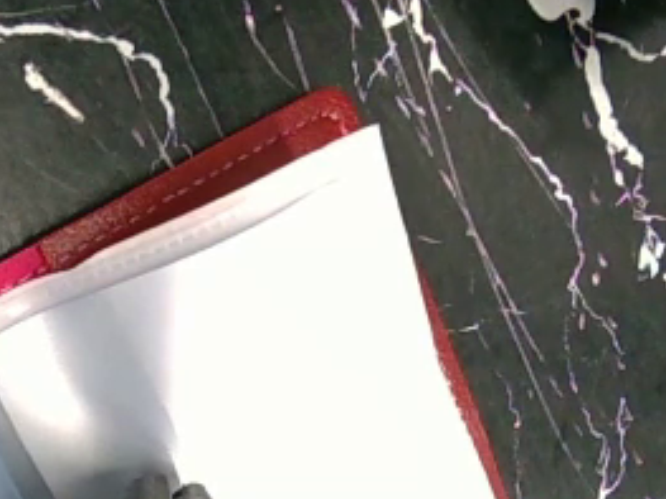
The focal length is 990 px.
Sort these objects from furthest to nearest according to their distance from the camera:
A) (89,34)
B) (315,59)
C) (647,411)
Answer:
(647,411) > (315,59) > (89,34)

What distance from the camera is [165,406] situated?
144 mm

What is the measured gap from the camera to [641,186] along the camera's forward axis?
20.8 centimetres

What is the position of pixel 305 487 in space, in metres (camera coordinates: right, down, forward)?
(-0.004, 0.038, 0.156)

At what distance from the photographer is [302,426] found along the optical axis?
15.6 centimetres

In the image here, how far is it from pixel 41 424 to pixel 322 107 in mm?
68

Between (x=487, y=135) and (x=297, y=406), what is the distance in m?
0.06

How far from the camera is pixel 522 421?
19.2 centimetres

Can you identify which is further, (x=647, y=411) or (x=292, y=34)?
(x=647, y=411)

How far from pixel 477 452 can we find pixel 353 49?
0.07 metres

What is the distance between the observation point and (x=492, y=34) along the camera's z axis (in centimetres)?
18.6

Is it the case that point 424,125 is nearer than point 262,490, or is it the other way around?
point 262,490

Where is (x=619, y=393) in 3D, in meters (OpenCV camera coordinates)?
(0.057, 0.029, 0.206)

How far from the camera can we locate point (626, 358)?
0.21 meters

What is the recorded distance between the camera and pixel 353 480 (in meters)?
0.16

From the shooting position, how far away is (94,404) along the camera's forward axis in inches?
5.49

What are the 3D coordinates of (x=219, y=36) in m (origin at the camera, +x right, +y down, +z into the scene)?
(-0.018, -0.032, 0.156)

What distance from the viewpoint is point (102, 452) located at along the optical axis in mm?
140

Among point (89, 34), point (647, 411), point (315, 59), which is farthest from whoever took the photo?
point (647, 411)

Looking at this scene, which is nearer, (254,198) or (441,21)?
(254,198)

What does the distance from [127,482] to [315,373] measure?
0.114ft

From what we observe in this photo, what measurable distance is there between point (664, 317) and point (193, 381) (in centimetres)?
11.0

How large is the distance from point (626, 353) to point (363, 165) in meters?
0.07
